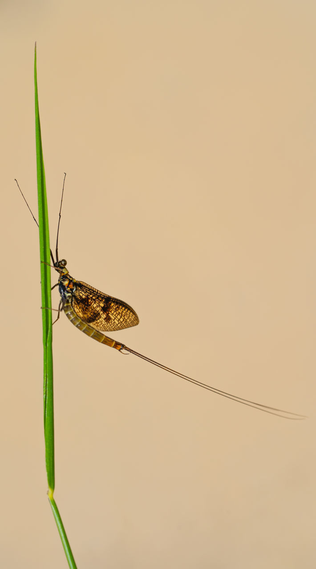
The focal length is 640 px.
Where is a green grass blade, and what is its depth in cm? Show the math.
Position in the image: (44, 298)
Opposite edges: (34, 59), (51, 489)
Size in pixels = √((51 − 34)² + (489 − 59)²) = 430 px
Real size ≈ 7.6 cm
Distance from the camera = focal length × real size / size in pixels = 640 × 7.6 / 430 = 11.3 cm
